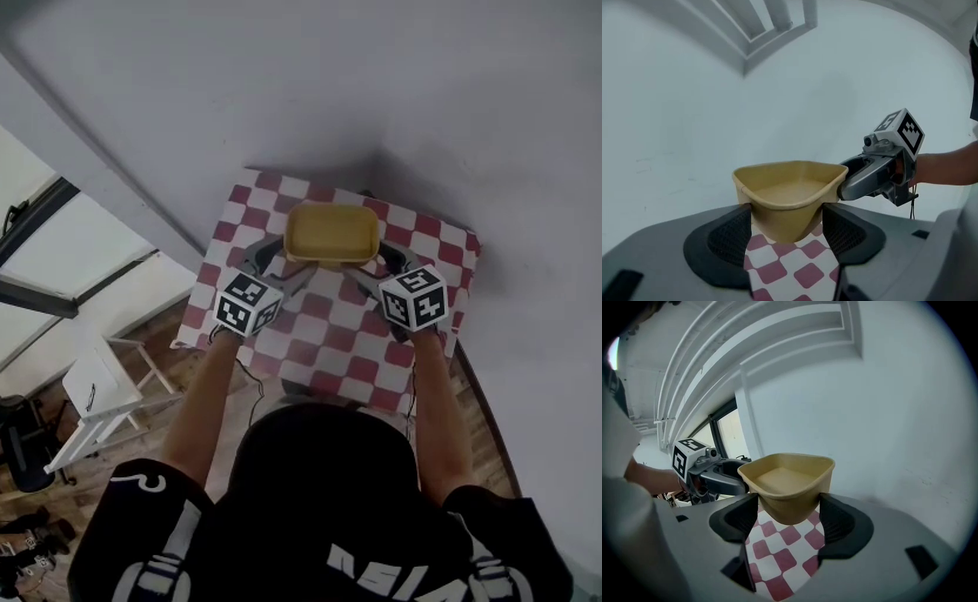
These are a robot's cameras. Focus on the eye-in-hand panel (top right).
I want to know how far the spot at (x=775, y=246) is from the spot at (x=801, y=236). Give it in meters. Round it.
It's about 0.40 meters.
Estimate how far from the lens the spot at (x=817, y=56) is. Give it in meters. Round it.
It's 0.63 meters away.
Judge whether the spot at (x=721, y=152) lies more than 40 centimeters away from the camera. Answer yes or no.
yes
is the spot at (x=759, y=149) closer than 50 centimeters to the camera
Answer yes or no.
no
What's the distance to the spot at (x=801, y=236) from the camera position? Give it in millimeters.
87 millimeters, roughly.
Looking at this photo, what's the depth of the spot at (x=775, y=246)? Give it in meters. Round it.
Depth: 0.35 meters.
